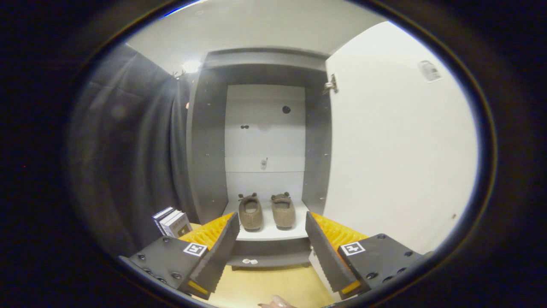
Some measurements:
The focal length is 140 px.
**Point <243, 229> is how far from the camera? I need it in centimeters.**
approx. 38.1 centimetres

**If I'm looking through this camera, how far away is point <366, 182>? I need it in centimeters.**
approx. 22.2 centimetres

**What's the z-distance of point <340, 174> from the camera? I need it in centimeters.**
approx. 31.4 centimetres

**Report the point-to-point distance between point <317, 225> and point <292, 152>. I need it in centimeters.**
approx. 48.4 centimetres

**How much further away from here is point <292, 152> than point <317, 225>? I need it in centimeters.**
approx. 47.2 centimetres

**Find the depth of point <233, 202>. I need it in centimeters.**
approx. 56.8 centimetres

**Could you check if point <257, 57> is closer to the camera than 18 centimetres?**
no

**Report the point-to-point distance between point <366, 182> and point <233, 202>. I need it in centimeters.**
approx. 52.3 centimetres

